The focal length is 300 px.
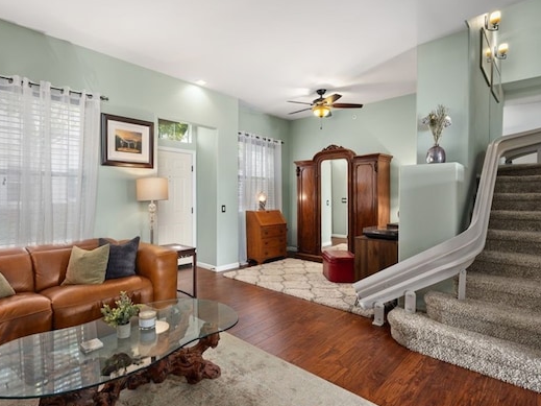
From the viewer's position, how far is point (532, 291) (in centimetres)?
244

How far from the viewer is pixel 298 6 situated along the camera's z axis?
275 cm

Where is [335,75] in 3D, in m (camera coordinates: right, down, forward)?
(0.92, -1.83, 4.36)

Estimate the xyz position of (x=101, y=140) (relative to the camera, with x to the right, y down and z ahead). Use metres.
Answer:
(-2.05, -0.76, 3.48)

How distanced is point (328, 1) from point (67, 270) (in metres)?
3.45

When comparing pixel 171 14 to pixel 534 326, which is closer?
pixel 534 326

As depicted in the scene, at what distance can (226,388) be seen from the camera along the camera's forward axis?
1910 millimetres

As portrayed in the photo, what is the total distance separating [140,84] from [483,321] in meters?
4.45

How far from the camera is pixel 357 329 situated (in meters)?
2.91

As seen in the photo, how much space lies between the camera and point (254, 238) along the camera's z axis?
18.0 ft

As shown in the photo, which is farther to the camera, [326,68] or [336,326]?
[326,68]

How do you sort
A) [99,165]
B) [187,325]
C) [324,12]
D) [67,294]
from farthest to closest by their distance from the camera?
[99,165] → [324,12] → [67,294] → [187,325]

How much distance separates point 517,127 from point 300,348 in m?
6.86

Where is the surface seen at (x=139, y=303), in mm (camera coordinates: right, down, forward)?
(-1253, 952, 2763)

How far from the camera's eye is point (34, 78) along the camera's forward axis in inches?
118

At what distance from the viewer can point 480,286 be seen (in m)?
2.66

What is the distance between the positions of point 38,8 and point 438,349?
453cm

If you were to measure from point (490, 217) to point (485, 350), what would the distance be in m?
1.60

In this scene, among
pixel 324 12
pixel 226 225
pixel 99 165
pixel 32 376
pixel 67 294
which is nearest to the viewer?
pixel 32 376

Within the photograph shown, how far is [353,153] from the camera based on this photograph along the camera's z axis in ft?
17.8

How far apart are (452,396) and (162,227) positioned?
408 cm

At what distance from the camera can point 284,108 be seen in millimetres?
5927

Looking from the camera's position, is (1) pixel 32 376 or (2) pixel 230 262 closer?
(1) pixel 32 376
